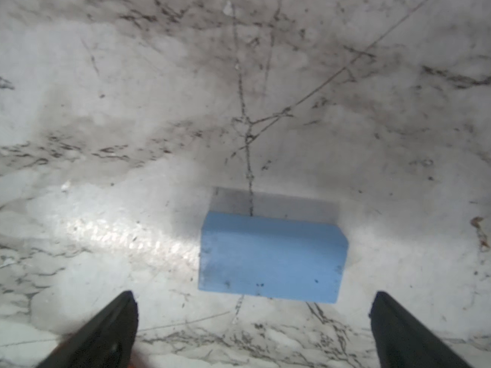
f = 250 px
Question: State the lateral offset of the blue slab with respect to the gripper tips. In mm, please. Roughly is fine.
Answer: right by 6

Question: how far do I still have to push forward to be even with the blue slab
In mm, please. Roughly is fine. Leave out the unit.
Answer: 14

